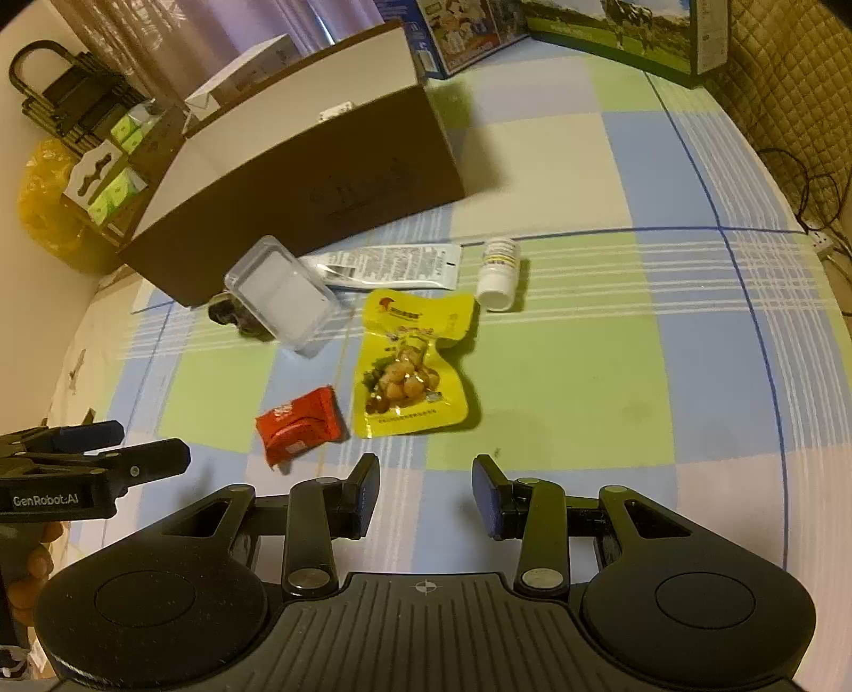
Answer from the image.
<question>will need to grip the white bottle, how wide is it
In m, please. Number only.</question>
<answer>0.026</answer>
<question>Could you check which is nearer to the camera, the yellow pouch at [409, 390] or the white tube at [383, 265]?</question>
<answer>yellow pouch</answer>
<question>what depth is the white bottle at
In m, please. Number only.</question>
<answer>0.255</answer>
